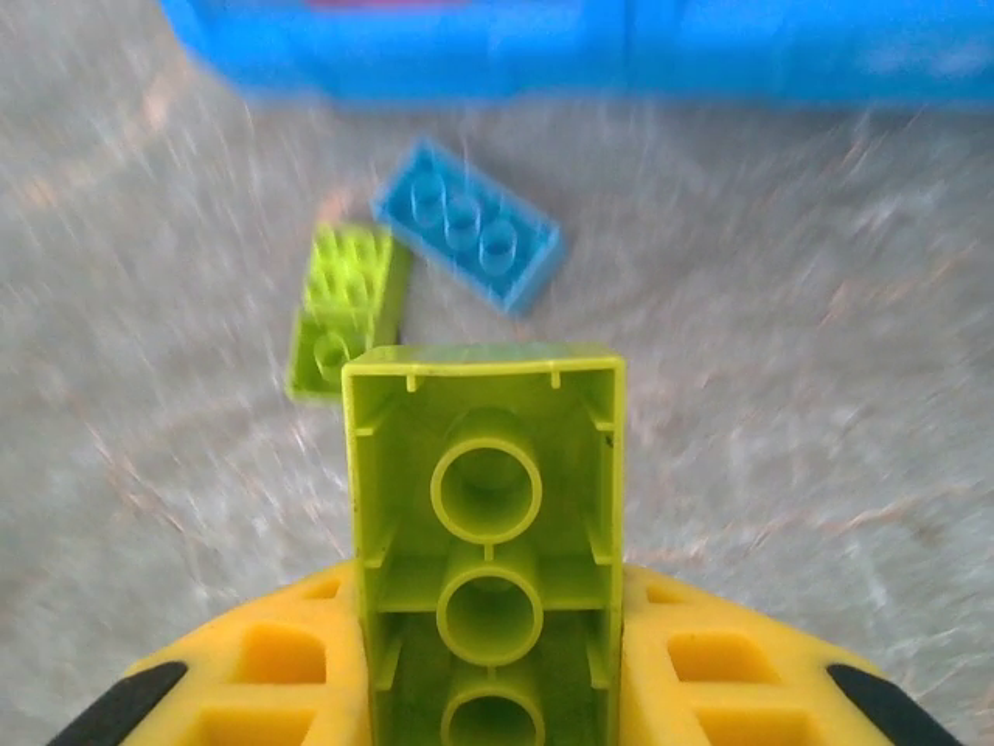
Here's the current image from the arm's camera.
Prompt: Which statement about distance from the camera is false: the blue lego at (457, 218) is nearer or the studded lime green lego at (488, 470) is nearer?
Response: the blue lego is nearer

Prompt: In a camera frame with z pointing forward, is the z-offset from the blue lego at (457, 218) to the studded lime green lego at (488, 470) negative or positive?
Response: negative

